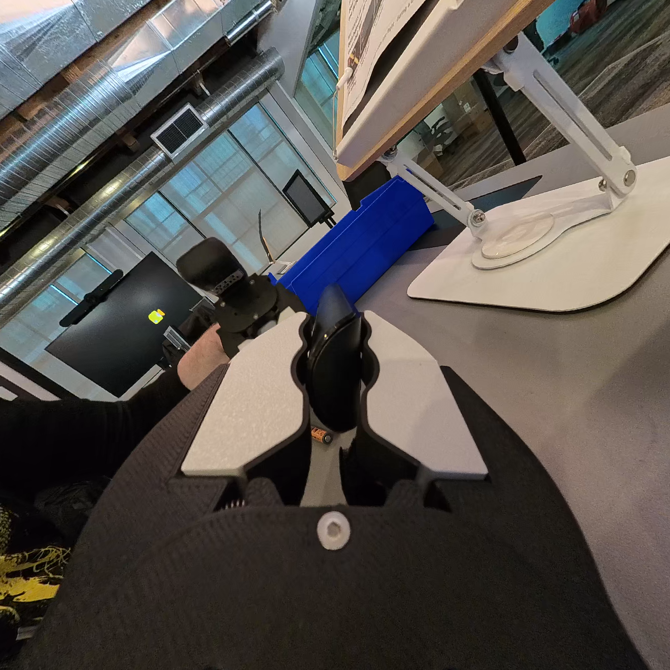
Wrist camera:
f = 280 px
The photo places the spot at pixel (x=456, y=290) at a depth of 0.3 metres.
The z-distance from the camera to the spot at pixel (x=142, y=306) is 3.4 metres.
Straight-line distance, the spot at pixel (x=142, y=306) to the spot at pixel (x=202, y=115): 2.7 metres.
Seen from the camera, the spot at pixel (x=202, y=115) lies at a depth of 3.8 metres.
